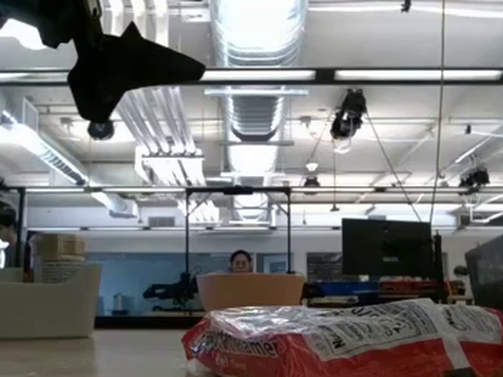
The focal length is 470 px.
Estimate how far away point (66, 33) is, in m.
0.315
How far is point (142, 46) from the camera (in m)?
0.332
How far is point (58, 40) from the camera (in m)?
0.312
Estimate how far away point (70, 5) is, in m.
0.295
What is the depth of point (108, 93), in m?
0.336
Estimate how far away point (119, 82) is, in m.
0.325
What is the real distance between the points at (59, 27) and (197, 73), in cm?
9.4
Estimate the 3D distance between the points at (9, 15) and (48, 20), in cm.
3.1
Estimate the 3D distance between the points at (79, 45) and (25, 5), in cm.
4.0
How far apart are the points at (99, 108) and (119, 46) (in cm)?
4.7
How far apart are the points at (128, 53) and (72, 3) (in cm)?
4.7
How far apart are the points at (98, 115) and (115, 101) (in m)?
0.024
